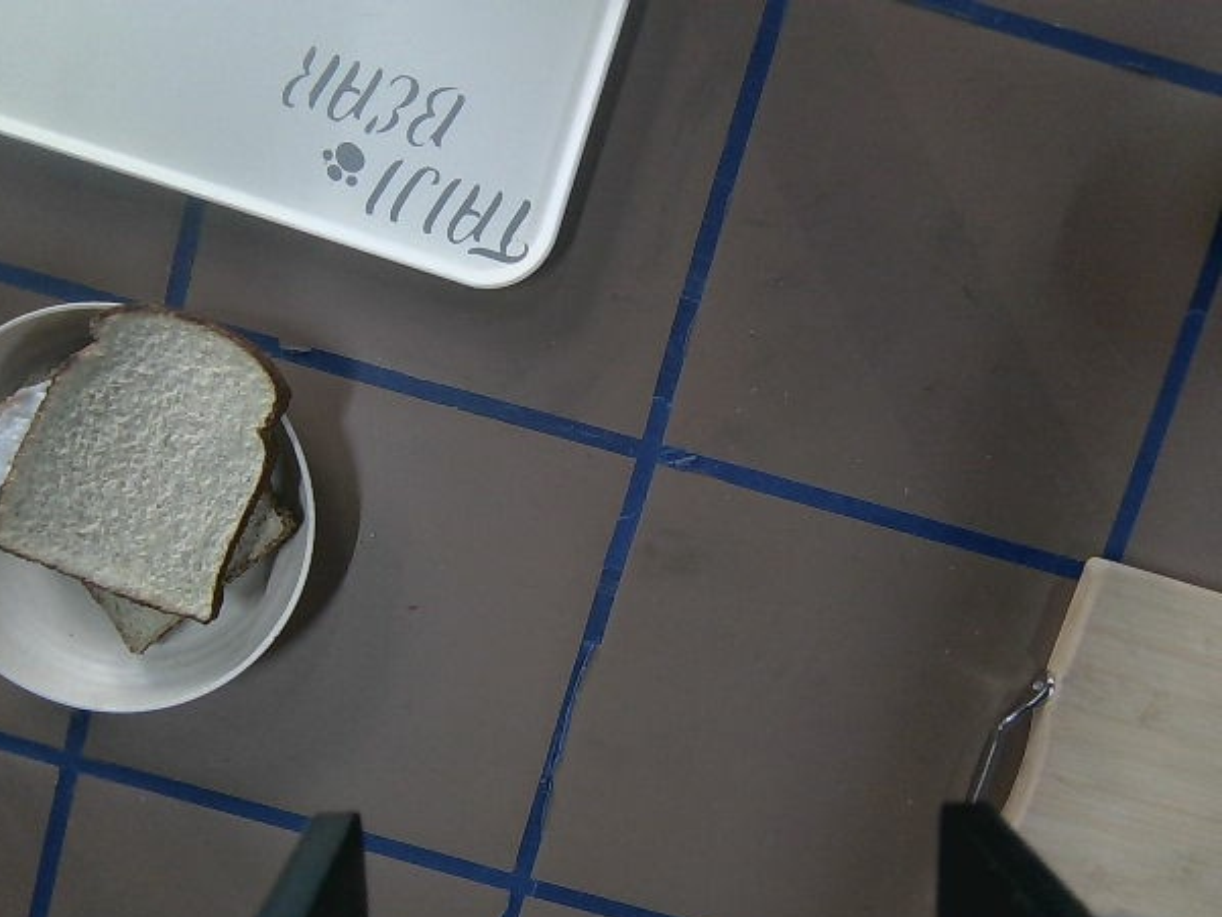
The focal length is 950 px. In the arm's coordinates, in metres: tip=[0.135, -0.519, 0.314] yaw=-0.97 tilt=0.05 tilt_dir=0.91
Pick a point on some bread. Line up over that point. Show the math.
Bread: at (131, 488)
Going straight down, the gripper lands at: (611, 563)
Error right in the picture ≈ -0.221 m
Error up in the picture ≈ 0.045 m
Picture right, in the arm's axes = (cos(yaw), sin(yaw)) = (cos(-0.97), sin(-0.97)) = (0.565, -0.825)
Picture up, in the arm's axes = (-sin(yaw), cos(yaw)) = (0.825, 0.565)
Move = error right · picture right + error up · picture up = -0.221 · (0.565, -0.825) + 0.045 · (0.825, 0.565) = (-0.088, 0.208) m
New position = tip + move = (0.135, -0.519) + (-0.088, 0.208) = (0.047, -0.311) m
Length of the move = √((-0.088)² + 0.208²) = 0.226 m
Lined up before the move (within 0.02 m)? 0.226 ≥ 0.02, so no
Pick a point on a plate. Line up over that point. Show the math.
Plate: at (27, 619)
Going straight down, the gripper lands at: (611, 563)
Error right in the picture ≈ -0.297 m
Error up in the picture ≈ -0.022 m
Picture right, in the arm's axes = (cos(yaw), sin(yaw)) = (cos(-0.97), sin(-0.97)) = (0.565, -0.825)
Picture up, in the arm's axes = (-sin(yaw), cos(yaw)) = (0.825, 0.565)
Move = error right · picture right + error up · picture up = -0.297 · (0.565, -0.825) + (-0.022) · (0.825, 0.565) = (-0.186, 0.233) m
New position = tip + move = (0.135, -0.519) + (-0.186, 0.233) = (-0.051, -0.286) m
Length of the move = √((-0.186)² + 0.233²) = 0.298 m
Lined up before the move (within 0.02 m)? 0.298 ≥ 0.02, so no
